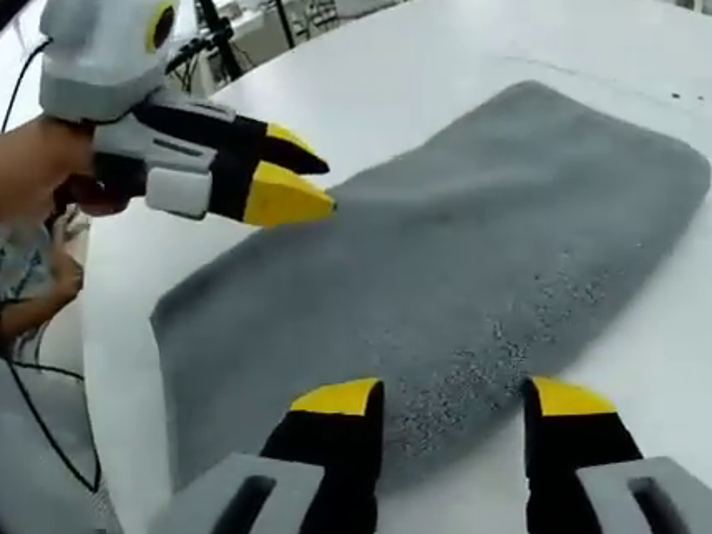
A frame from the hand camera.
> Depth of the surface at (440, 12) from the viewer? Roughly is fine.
54 cm
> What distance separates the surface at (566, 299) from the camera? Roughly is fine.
14 cm
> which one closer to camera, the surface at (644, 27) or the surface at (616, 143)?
The surface at (616, 143)
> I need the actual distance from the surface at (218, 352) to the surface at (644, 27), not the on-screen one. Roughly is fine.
69 cm
